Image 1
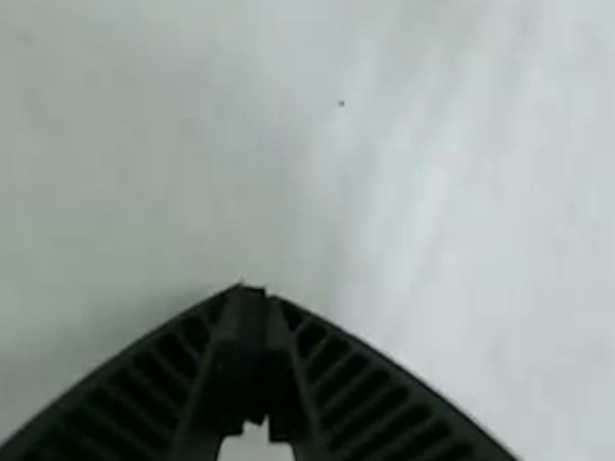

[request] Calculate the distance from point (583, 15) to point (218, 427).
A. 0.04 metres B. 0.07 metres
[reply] B.
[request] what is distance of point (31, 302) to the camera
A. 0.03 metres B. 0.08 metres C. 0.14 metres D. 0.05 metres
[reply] C.
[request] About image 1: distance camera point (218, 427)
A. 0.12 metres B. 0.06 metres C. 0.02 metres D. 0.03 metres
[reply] A.
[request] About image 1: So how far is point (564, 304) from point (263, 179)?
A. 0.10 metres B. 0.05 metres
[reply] B.
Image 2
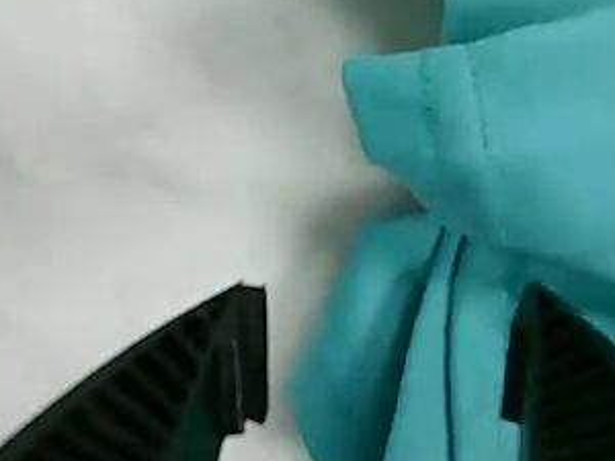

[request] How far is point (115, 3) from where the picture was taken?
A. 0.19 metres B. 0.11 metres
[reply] A.
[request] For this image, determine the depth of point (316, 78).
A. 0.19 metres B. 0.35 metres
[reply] A.
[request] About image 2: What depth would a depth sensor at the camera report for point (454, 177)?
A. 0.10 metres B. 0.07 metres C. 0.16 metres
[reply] C.
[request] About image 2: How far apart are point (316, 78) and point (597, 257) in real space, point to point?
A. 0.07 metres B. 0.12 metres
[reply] A.
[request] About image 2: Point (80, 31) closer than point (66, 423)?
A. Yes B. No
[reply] B.
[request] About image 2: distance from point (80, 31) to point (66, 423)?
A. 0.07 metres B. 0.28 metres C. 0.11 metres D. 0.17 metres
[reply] C.
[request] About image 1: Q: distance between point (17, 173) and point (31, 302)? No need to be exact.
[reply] 0.02 metres
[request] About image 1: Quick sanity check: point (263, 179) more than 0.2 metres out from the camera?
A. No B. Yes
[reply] A.
